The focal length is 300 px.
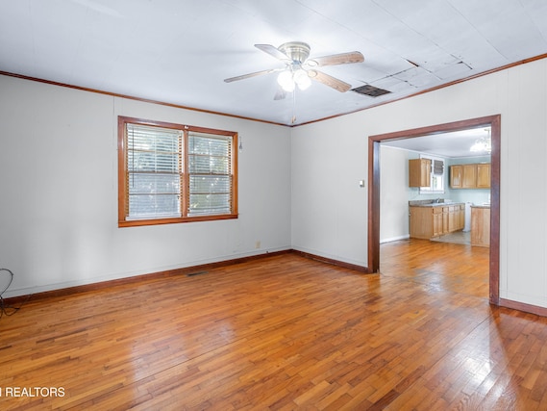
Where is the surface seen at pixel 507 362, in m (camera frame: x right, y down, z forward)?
(1.78, 1.19, 2.18)

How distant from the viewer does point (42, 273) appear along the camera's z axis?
3808mm

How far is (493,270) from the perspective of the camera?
10.7 feet

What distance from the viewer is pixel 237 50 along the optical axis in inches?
113

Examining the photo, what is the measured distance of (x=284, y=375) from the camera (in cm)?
212

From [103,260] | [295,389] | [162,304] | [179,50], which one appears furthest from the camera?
[103,260]

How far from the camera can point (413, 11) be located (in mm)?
2194

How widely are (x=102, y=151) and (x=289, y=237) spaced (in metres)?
3.70

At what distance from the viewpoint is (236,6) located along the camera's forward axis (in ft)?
7.16

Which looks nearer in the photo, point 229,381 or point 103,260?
point 229,381

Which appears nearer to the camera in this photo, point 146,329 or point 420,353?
point 420,353

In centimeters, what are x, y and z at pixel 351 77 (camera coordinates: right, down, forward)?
(93, -152, 348)

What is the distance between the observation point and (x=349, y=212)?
5058 mm

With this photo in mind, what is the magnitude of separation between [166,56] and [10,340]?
3016 mm

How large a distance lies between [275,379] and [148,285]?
284cm

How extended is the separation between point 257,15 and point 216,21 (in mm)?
343

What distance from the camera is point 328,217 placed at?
5454 mm

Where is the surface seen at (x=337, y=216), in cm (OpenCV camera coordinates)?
(117, 19, 528)

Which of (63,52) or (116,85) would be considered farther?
(116,85)

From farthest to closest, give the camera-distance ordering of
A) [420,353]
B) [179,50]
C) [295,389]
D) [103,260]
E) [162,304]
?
[103,260]
[162,304]
[179,50]
[420,353]
[295,389]

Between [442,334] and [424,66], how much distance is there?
2745 millimetres

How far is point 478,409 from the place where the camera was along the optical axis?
1.72 metres

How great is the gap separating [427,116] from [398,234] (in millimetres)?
4644
